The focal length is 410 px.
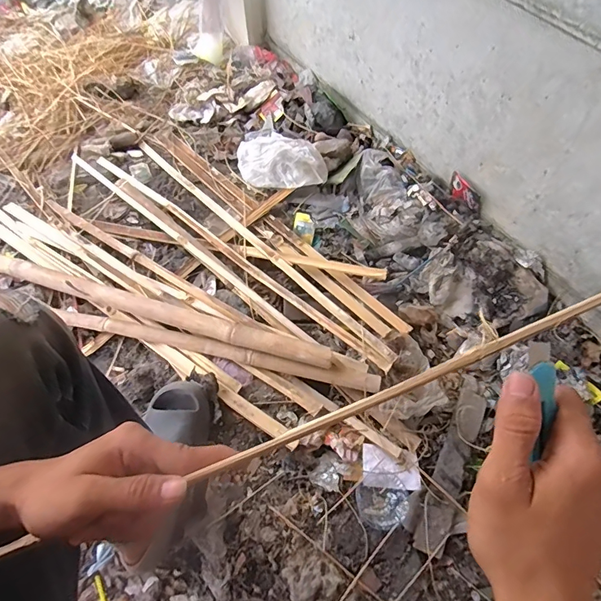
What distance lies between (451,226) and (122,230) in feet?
2.549

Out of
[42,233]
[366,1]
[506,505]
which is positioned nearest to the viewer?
[506,505]

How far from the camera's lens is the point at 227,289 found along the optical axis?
904 millimetres

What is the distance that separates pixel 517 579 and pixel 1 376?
385 mm

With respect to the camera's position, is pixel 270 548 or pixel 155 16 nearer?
pixel 270 548

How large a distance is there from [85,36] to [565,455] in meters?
1.640

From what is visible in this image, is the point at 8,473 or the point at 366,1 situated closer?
the point at 8,473

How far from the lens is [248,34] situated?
1.269 m

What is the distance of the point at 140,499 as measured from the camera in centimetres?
26.5

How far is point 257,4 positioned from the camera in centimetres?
120.4

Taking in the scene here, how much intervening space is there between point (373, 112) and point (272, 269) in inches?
19.48

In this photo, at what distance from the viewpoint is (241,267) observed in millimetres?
915

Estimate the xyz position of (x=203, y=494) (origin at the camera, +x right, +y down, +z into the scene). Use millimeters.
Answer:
(-168, 337, 715)

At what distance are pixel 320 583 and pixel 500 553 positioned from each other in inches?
20.20

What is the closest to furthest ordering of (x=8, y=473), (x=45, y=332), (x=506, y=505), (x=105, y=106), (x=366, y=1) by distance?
(x=506, y=505) < (x=8, y=473) < (x=45, y=332) < (x=366, y=1) < (x=105, y=106)

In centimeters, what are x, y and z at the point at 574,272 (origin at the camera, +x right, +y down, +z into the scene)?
(53.2, -5.5, 79.8)

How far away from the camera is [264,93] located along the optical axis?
47.41 inches

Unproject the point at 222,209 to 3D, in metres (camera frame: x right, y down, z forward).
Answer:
(-0.191, -0.223, 1.006)

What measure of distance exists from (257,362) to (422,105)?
2.188 ft

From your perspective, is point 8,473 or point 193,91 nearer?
point 8,473

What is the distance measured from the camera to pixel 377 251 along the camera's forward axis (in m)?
0.951

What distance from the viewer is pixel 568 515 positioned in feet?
0.724

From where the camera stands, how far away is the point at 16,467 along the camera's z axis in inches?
11.69
